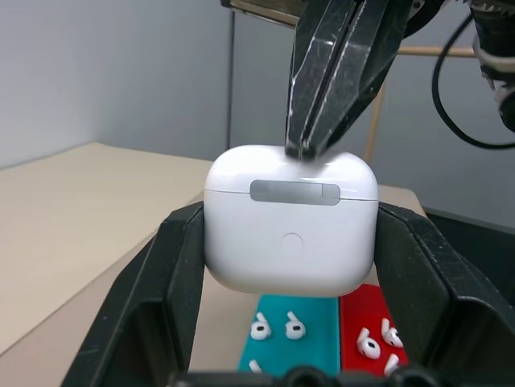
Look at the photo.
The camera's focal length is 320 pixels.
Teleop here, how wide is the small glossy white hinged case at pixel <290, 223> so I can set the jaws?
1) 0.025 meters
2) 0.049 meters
2) 0.049 meters

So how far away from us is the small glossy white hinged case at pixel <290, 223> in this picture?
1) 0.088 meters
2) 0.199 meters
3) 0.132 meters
1) 0.088 meters

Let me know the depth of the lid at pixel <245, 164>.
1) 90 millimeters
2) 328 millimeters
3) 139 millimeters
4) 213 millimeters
1) 90 millimeters

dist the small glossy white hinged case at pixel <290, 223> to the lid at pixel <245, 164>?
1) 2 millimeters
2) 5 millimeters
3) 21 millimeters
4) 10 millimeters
3) 21 millimeters

